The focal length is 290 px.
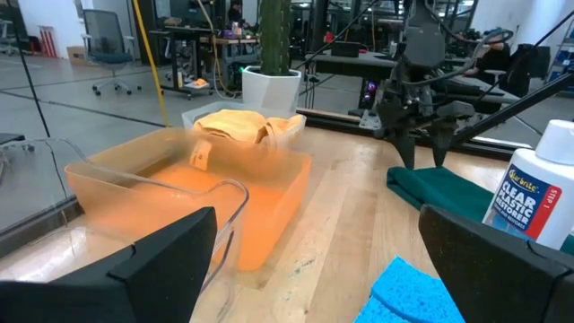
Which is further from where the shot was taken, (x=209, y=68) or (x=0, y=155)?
(x=209, y=68)

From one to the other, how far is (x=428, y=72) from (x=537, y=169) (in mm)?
288

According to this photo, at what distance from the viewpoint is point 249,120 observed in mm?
479

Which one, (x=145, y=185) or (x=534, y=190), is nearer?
(x=534, y=190)

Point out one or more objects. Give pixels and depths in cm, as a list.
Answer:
- green cloth (444, 192): 46.8 cm

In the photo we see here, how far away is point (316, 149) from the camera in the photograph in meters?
0.636

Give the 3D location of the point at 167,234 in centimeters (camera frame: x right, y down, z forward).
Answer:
(-3.4, 1.9, 8.0)

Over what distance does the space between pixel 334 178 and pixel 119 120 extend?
2.907 meters

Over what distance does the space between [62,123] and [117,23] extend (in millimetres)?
1482

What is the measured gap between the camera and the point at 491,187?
0.533 meters

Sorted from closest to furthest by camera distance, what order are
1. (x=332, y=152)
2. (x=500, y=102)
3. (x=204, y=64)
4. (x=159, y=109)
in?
(x=332, y=152) < (x=500, y=102) < (x=159, y=109) < (x=204, y=64)

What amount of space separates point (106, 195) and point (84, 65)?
530.6 centimetres

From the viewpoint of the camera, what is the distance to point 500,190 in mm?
265

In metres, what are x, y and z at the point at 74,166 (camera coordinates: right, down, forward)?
(-0.243, 0.002, 0.325)

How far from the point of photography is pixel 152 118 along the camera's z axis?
9.324 feet

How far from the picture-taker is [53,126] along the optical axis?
255.6cm

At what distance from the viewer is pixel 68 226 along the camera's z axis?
0.343 m

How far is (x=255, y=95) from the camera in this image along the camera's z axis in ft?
2.104
